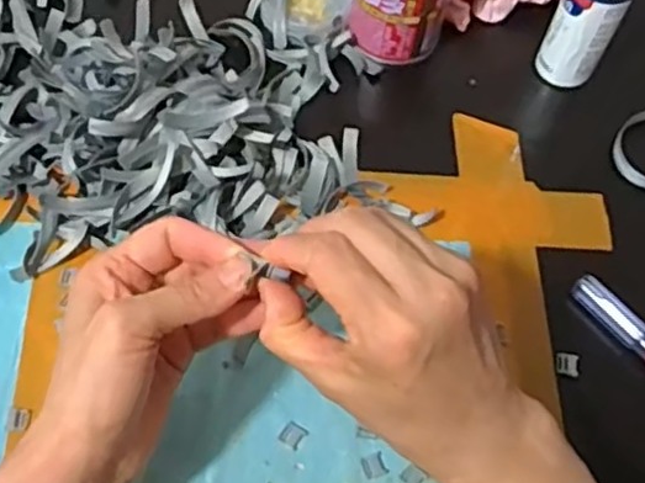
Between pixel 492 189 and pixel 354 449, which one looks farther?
pixel 492 189

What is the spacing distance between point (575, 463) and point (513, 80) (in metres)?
0.338

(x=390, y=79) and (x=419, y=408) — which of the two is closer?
(x=419, y=408)

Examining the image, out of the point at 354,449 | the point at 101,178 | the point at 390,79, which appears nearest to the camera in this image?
the point at 354,449

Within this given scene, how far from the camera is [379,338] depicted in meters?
0.276

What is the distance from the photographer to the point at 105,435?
304mm

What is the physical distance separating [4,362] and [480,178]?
315mm

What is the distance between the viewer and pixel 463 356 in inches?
11.59

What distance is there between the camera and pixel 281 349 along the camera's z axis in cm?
31.9

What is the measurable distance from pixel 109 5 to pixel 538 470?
0.445 metres

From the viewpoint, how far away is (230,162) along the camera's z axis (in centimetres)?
47.2

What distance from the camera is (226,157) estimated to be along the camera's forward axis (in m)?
0.472

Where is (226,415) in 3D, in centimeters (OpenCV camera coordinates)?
(-5.3, 9.7, 41.0)

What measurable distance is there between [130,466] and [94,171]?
0.628ft

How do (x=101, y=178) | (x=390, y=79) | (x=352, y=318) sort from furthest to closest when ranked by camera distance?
1. (x=390, y=79)
2. (x=101, y=178)
3. (x=352, y=318)

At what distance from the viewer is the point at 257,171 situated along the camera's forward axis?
492 mm

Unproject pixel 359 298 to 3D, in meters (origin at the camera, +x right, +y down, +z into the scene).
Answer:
(0.014, 0.022, 0.282)

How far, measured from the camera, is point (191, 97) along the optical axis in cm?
47.6

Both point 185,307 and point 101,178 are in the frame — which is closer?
point 185,307

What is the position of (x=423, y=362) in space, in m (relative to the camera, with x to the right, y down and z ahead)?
(0.037, 0.045, 0.280)

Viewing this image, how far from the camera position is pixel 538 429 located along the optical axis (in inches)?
12.59

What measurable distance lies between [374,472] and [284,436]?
2.05 inches

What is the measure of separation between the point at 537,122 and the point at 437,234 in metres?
0.166
